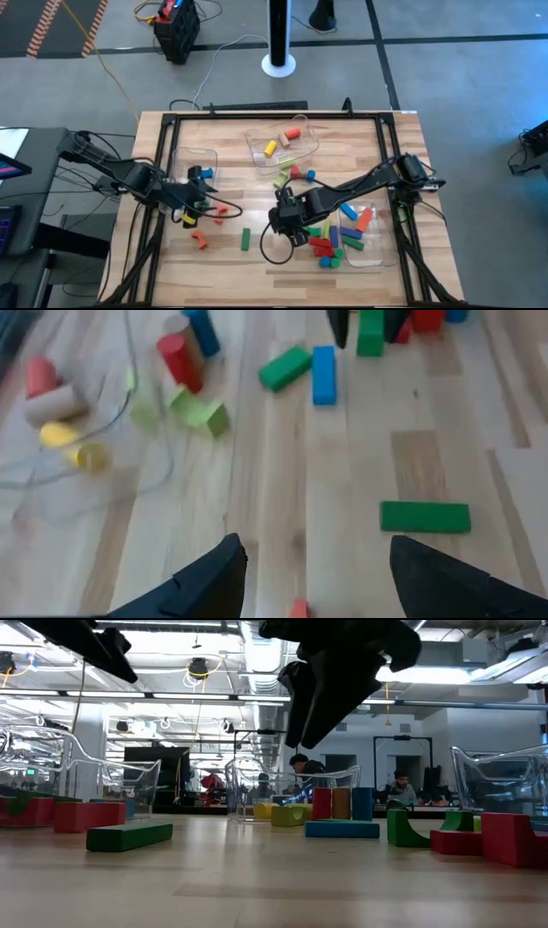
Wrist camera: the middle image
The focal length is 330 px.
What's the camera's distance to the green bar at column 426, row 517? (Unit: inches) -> About 11.2 in.
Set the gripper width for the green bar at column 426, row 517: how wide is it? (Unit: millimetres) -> My estimate is 27 mm.
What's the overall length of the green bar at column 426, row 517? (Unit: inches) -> Around 3.0 in long.
